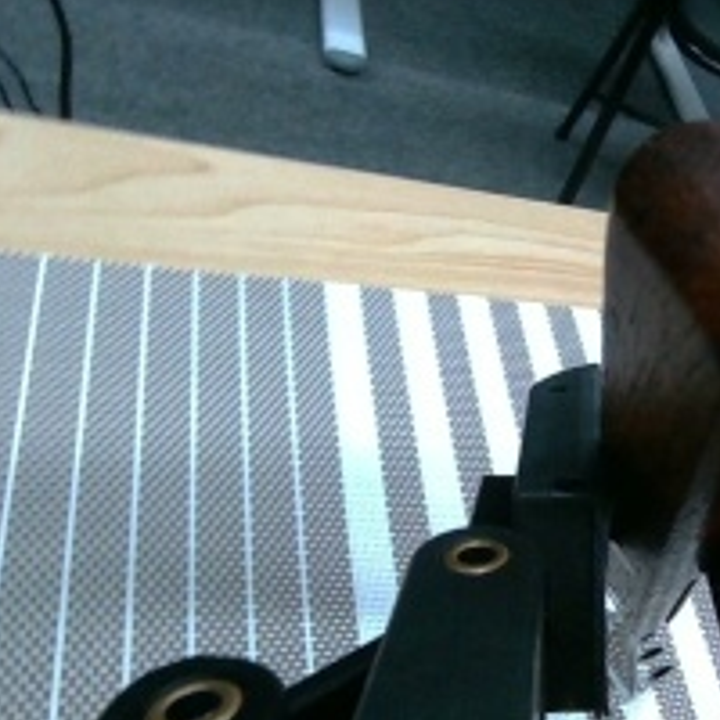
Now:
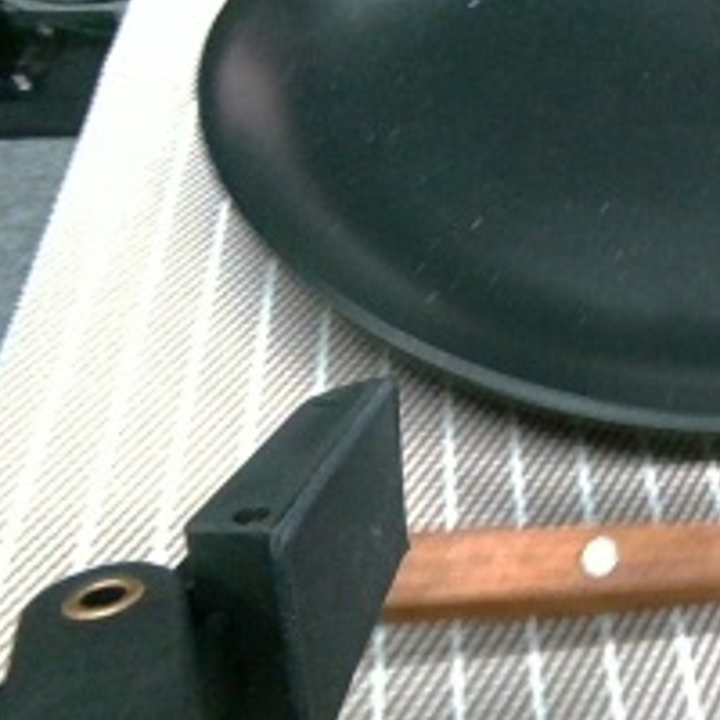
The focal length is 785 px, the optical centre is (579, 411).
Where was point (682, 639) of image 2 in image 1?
out of view
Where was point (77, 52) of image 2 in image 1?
out of view
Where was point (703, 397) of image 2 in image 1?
out of view
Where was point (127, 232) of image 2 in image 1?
out of view
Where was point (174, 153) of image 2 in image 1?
out of view
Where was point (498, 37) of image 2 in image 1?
out of view
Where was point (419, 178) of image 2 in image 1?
out of view
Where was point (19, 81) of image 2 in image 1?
out of view
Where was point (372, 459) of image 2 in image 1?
on the gripper
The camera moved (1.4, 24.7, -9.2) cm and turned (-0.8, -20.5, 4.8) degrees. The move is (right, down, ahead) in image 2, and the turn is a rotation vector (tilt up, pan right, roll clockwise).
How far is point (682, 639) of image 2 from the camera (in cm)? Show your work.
Match in image 1: out of view, so can't triangulate
Estimated depth ≈ 13.6 cm
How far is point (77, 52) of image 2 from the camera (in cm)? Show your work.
Match in image 1: out of view, so can't triangulate
Estimated depth ≈ 119.1 cm
